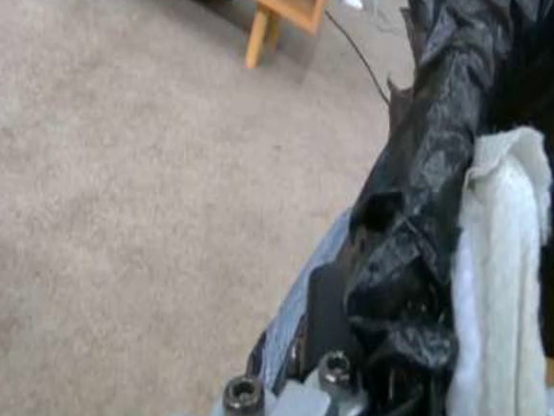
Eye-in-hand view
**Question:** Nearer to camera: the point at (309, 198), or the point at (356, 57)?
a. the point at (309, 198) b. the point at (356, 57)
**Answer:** a. the point at (309, 198)

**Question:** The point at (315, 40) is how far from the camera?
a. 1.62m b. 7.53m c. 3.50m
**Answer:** a. 1.62m

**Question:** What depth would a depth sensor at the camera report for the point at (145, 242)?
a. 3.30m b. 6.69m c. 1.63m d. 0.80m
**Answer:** d. 0.80m

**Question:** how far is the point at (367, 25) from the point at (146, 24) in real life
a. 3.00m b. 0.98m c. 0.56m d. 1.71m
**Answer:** b. 0.98m

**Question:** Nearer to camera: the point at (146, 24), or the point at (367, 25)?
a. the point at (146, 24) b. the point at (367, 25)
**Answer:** a. the point at (146, 24)

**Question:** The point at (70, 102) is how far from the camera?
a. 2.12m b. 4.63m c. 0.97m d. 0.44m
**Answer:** c. 0.97m

